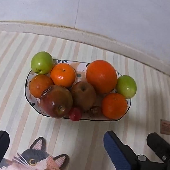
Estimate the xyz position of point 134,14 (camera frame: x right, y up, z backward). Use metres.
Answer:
(0.158, 0.205, -0.310)

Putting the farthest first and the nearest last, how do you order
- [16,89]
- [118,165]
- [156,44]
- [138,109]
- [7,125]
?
[156,44] → [138,109] → [16,89] → [7,125] → [118,165]

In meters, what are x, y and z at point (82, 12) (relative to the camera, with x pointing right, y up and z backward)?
(0.004, 0.217, -0.333)

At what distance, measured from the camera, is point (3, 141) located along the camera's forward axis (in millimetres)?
81

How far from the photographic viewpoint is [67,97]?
0.237 meters

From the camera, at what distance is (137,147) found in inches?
11.81

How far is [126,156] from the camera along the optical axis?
0.078 meters

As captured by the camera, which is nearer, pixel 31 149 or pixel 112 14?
pixel 31 149

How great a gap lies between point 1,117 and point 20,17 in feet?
1.100

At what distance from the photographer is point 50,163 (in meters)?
0.233

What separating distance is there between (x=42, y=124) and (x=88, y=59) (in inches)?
9.36

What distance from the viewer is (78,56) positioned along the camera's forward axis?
0.393m

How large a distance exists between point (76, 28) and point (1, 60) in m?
0.263

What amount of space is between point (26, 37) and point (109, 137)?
416mm

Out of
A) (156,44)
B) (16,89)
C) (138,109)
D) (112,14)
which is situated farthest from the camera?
(156,44)

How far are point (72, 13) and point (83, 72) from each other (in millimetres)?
185

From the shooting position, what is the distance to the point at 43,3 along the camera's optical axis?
1.012 ft

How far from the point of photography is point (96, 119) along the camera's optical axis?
27.8 centimetres

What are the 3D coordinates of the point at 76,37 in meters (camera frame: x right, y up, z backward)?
(-0.025, 0.160, -0.411)

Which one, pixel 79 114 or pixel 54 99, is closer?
pixel 54 99

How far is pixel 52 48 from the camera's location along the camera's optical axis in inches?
15.15

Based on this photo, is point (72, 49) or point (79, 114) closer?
point (79, 114)

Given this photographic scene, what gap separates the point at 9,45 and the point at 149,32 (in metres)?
0.463
